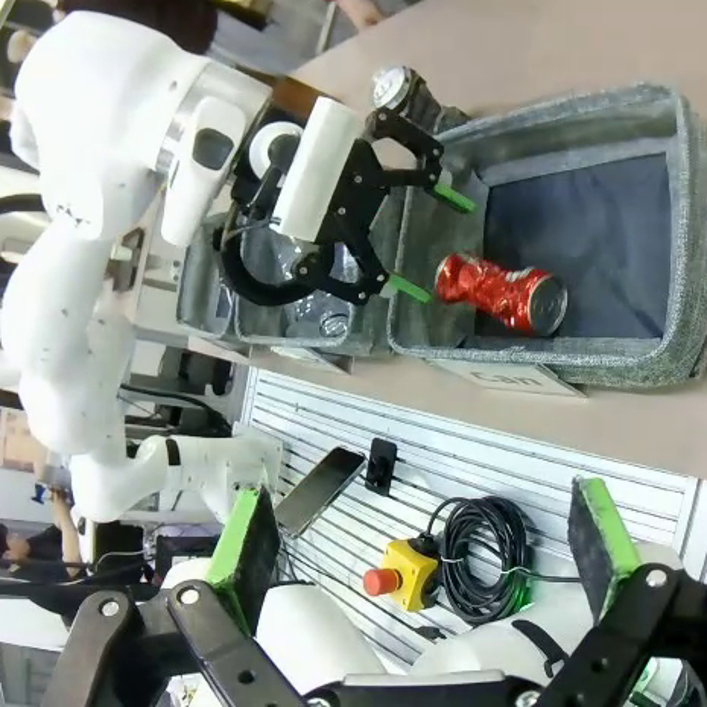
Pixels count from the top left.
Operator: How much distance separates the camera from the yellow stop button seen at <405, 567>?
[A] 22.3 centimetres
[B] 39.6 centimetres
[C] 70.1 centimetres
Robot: [C]
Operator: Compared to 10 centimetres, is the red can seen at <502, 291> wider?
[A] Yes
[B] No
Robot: [B]
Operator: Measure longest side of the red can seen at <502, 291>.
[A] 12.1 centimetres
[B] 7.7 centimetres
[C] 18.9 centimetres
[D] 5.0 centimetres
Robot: [A]
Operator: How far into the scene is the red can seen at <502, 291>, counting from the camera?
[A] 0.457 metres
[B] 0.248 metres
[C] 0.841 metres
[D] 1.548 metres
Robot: [A]
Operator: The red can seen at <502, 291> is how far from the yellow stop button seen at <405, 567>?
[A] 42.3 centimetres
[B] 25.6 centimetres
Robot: [A]
